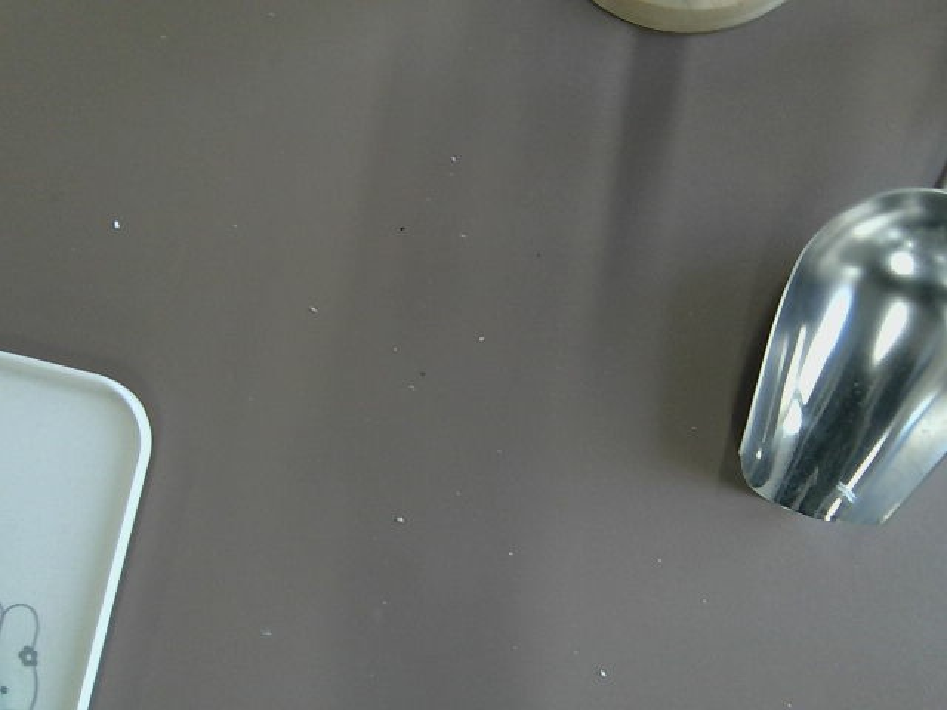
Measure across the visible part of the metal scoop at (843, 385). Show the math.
Real size ~ 13.1 cm
Edge pixels: (843, 212), (843, 518)
Size in the image = 518 - 212 = 306 px
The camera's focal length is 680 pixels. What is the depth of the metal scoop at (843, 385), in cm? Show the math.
Depth = focal length * real size / size in the image = 680 * 13.1 / 306 = 29.1 cm
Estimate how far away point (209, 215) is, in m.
0.352
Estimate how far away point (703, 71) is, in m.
0.336
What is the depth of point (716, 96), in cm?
33.4
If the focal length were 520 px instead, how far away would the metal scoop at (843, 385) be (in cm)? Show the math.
Depth = focal length * real size / size in the image = 520 * 13.1 / 306 = 22.3 cm
